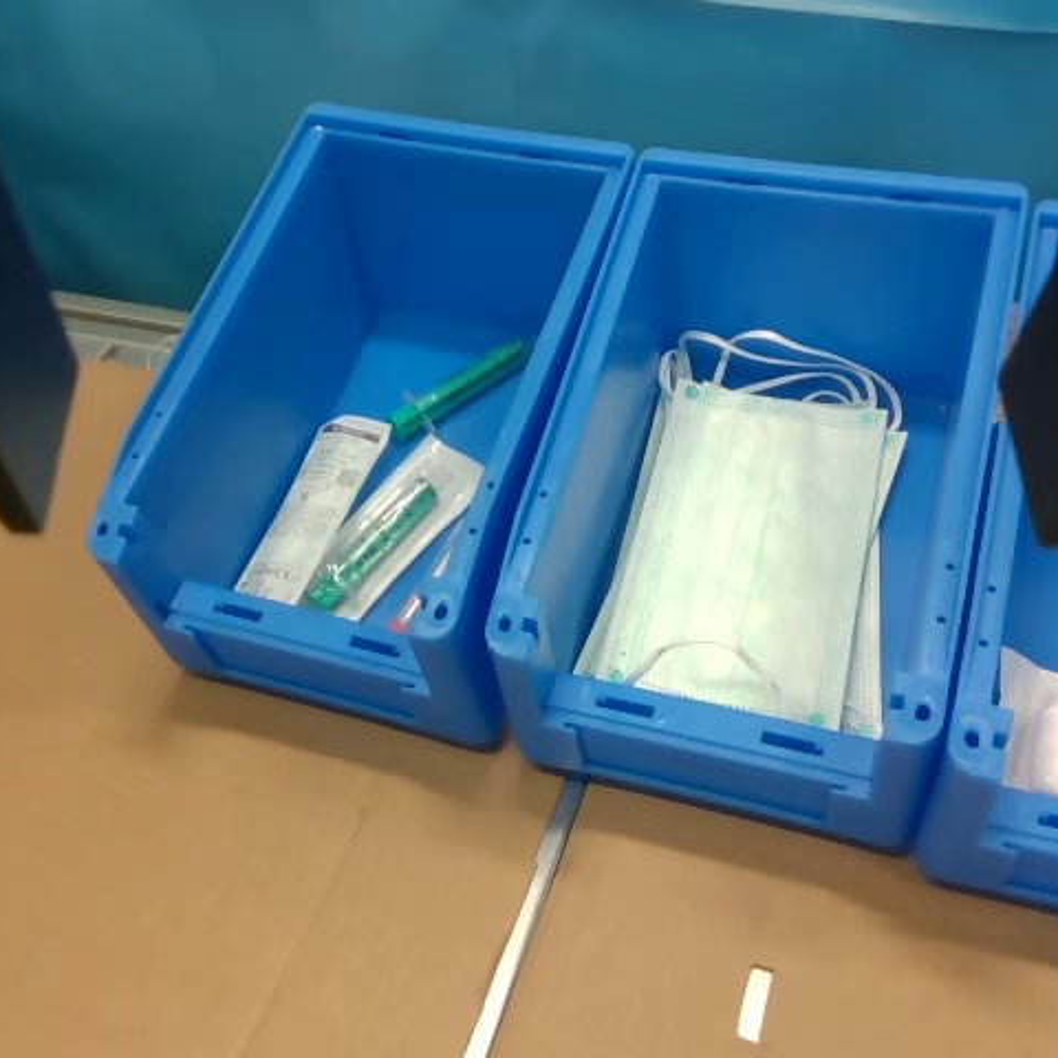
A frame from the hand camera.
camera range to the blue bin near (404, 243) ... 65.9 cm.
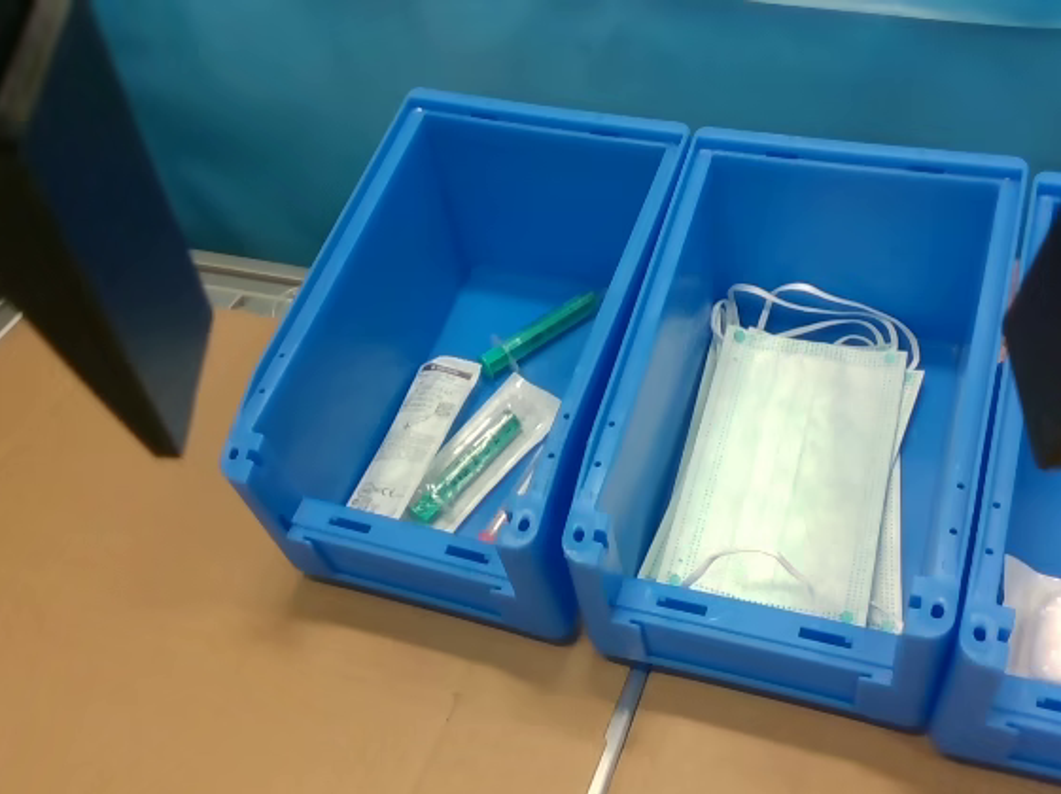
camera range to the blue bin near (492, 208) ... 65.9 cm.
